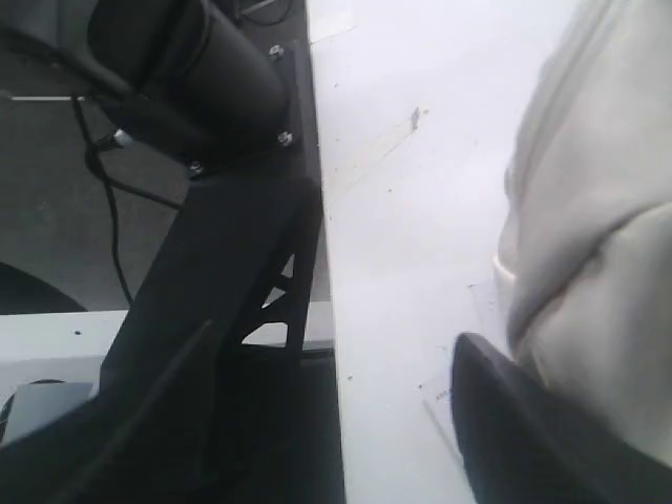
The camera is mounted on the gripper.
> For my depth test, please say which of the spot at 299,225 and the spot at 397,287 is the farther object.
The spot at 299,225.
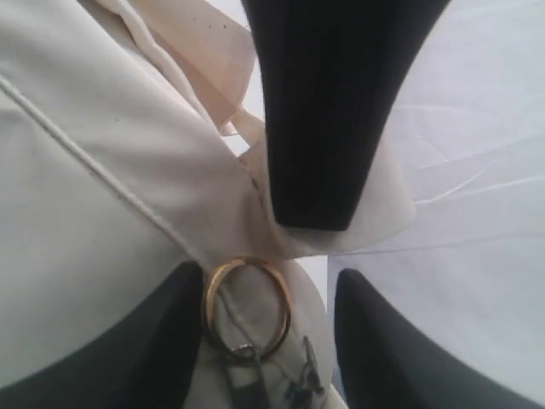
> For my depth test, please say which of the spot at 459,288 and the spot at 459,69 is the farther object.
The spot at 459,69.
